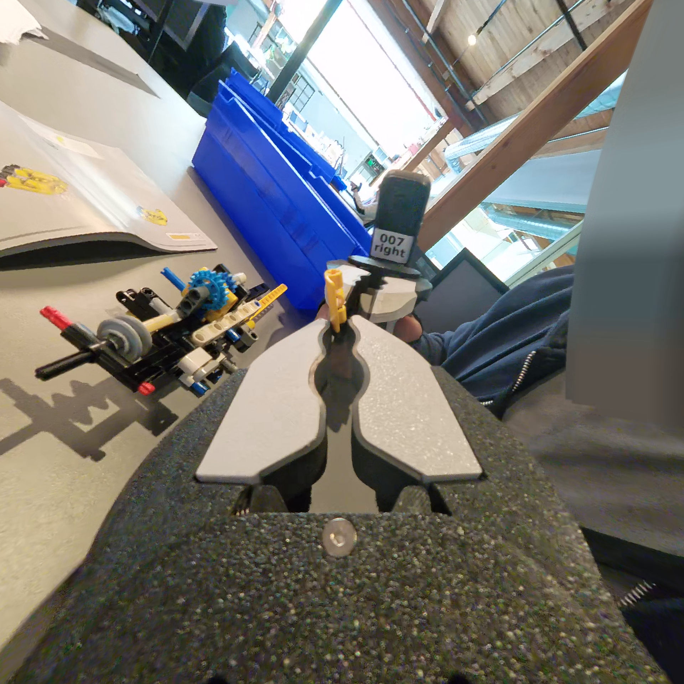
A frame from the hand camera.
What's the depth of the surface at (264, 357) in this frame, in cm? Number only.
10.0
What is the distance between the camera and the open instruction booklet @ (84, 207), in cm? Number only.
16.8
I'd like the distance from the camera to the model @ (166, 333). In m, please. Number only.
0.133
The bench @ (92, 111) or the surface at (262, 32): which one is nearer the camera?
bench @ (92, 111)
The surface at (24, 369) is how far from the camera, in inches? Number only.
4.6
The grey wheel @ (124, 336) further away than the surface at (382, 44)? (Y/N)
N
